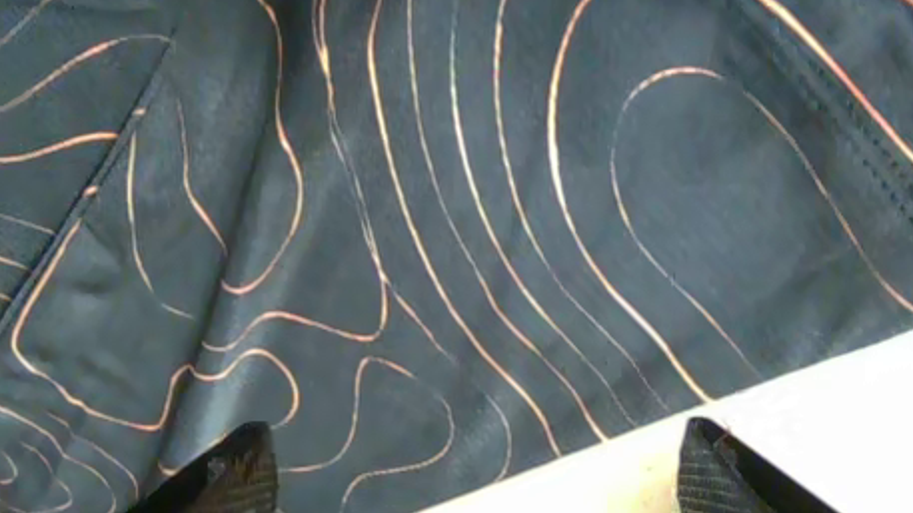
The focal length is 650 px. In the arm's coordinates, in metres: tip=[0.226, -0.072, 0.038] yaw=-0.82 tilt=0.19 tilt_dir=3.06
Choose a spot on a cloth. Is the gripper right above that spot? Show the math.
Cloth: pixel (424, 168)
Spot straight below the gripper: (509, 268)
Error right in the picture ≈ -0.018 m
Error up in the picture ≈ 0.022 m
Picture right, in the arm's axes = (cos(yaw), sin(yaw)) = (cos(-0.82), sin(-0.82)) = (0.682, -0.731)
Picture up, in the arm's axes = (-sin(yaw), cos(yaw)) = (0.731, 0.682)
Move = error right * picture right + error up * picture up = -0.018 * (0.682, -0.731) + 0.022 * (0.731, 0.682) = (0.004, 0.028) m
Target = tip + move = (0.226, -0.072) + (0.004, 0.028) = (0.230, -0.044) m
Distance to move = sqrt(0.004^2 + 0.028^2) = 0.028 m
Lined up (within 0.02 m)? 0.028 >= 0.02, so no
